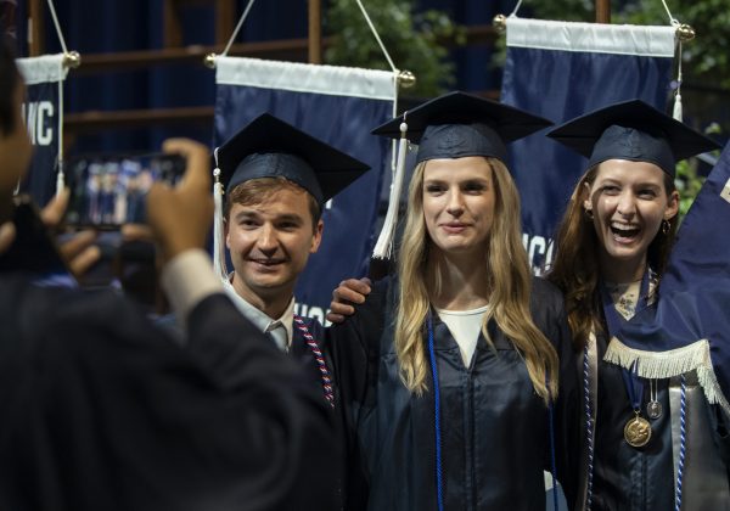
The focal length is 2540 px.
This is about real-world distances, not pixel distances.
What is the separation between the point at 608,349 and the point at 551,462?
0.36 meters

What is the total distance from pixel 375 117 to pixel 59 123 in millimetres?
1458

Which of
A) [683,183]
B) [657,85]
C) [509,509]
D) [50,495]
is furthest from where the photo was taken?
[683,183]

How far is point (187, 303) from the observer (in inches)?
128

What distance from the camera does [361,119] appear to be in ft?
28.4

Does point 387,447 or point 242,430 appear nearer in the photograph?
point 242,430

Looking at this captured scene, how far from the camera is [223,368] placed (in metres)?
3.13

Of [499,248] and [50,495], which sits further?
[499,248]

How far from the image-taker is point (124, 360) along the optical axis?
2.88m

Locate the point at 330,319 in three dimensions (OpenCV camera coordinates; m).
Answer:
(-0.09, 0.17, 6.59)

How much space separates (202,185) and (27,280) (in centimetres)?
35

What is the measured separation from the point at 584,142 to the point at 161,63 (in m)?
12.1

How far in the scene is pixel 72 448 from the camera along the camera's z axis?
9.39ft

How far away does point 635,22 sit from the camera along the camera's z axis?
14.2 m

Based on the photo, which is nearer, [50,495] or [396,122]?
[50,495]

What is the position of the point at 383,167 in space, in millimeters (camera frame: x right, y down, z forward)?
(64, -298, 8570)

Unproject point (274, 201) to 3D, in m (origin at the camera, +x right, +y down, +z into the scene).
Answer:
(-0.23, -0.14, 6.52)

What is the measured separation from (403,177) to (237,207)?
123cm

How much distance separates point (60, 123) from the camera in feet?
31.0

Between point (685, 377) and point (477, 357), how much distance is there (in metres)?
0.54

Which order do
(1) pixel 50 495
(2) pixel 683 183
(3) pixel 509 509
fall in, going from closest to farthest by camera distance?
1. (1) pixel 50 495
2. (3) pixel 509 509
3. (2) pixel 683 183

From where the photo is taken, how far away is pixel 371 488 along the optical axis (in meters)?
6.52

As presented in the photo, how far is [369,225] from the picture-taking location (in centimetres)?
851
